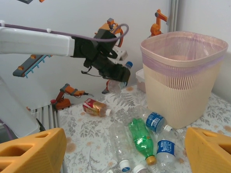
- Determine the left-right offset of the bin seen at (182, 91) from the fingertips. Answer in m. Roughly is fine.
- I'd say 0.18 m to the right.
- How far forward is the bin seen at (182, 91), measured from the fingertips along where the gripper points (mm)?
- About 336 mm.
